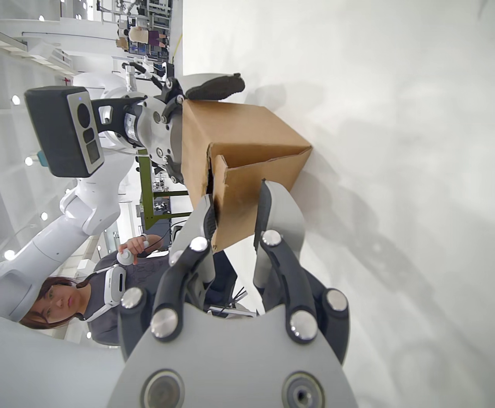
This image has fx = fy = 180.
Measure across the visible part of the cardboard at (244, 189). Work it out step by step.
Real span ≈ 12.0 cm
Opposite edges: (242, 239), (248, 105)
Span in the image = √((248 − 242)² + (239 − 105)²) = 134 px
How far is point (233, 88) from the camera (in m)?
0.171
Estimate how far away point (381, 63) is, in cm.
8.8
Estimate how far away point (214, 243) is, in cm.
13.4
